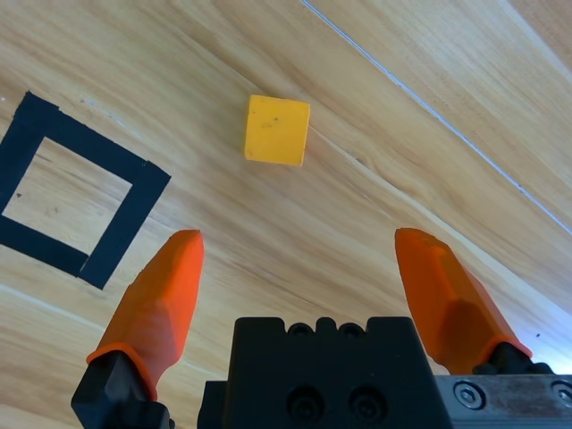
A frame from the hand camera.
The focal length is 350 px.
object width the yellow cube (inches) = 1.6
